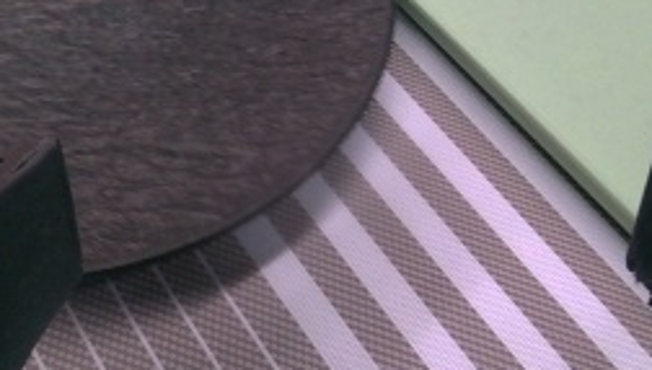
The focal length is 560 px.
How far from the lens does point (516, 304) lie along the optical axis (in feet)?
0.548

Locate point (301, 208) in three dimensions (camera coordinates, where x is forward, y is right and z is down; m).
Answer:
(0.176, -0.008, 0.007)

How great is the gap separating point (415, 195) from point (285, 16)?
0.076 m

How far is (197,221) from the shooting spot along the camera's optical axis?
147mm

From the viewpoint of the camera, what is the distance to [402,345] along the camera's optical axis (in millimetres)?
158

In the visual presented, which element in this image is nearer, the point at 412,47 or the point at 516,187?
the point at 516,187

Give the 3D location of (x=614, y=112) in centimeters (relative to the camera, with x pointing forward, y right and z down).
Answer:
(20.3, 10.3, -2.6)

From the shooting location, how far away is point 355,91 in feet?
0.561

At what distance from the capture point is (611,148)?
194 millimetres

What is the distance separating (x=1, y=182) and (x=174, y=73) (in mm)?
121

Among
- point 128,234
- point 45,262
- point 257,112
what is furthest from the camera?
point 257,112

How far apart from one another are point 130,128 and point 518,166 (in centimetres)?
12.7

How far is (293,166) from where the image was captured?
0.157 meters

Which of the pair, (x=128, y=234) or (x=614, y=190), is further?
(x=614, y=190)

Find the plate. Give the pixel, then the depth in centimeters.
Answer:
(68, 42), 18.9 centimeters

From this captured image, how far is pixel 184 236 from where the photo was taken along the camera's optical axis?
0.144 m

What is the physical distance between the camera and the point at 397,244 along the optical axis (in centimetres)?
17.3

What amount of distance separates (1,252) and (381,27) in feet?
0.468
